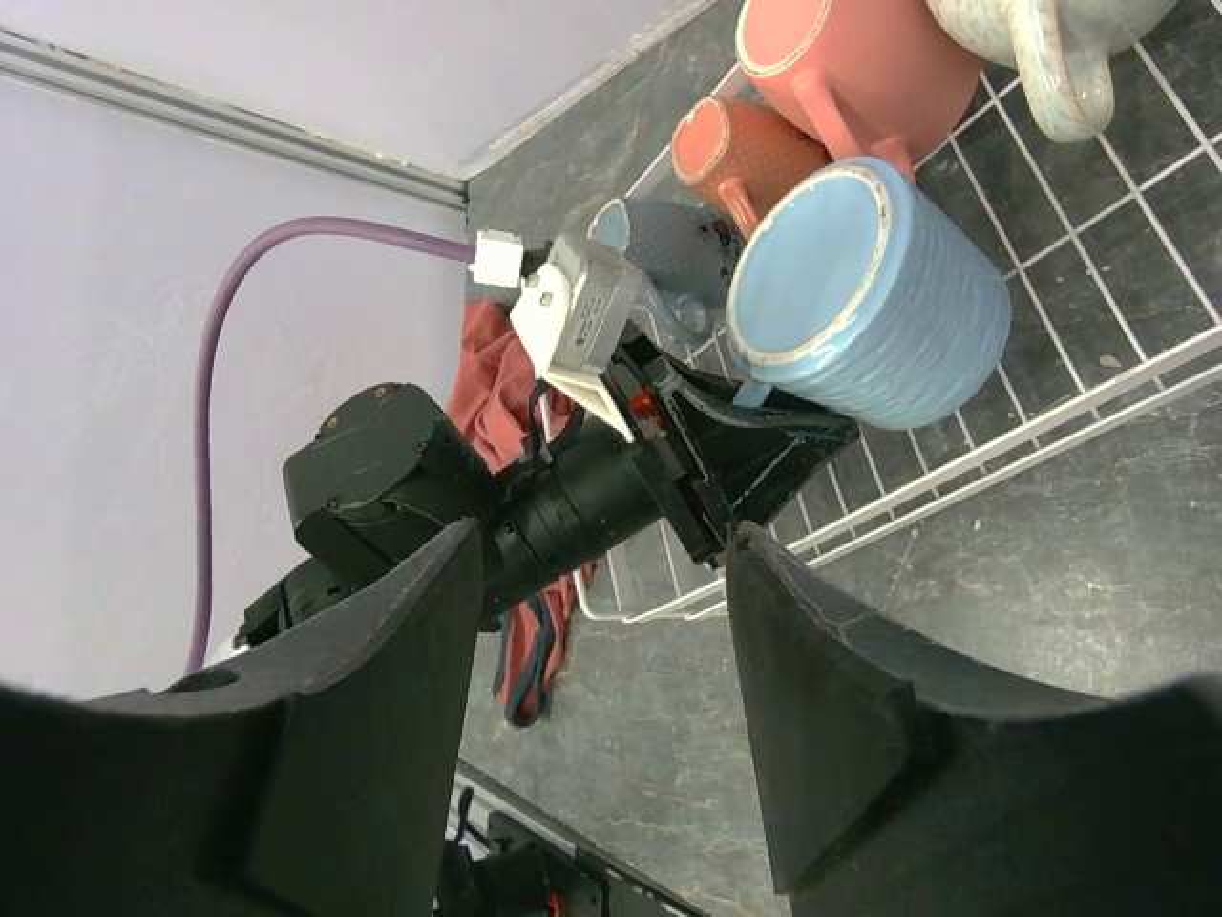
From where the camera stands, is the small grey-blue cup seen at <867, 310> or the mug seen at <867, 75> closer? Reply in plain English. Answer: The small grey-blue cup.
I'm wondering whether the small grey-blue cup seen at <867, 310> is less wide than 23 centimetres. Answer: Yes.
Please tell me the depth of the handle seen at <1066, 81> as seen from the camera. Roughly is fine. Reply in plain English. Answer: Maybe 28 centimetres.
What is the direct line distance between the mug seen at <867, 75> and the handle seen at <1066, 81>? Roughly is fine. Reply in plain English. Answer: roughly 8 centimetres
